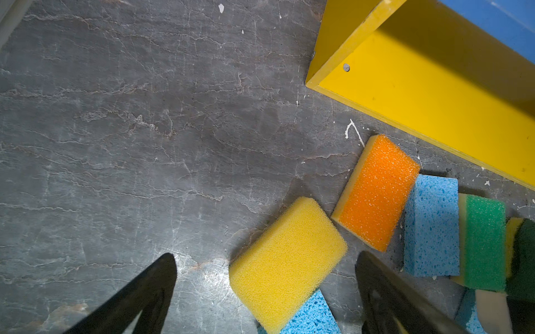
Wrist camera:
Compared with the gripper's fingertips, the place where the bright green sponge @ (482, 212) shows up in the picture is higher.
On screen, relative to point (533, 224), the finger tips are lower.
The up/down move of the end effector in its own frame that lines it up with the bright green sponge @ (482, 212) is 9.0 cm down.
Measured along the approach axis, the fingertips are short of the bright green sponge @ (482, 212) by 13.3 cm.
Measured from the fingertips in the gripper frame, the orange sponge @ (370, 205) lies 12.3 cm right, 5.7 cm down and 11.0 cm forward.
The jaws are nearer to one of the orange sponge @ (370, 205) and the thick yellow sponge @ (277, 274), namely the thick yellow sponge.
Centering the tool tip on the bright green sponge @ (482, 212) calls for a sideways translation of 29.7 cm right.
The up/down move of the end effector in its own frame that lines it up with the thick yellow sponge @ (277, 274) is 8.8 cm down.
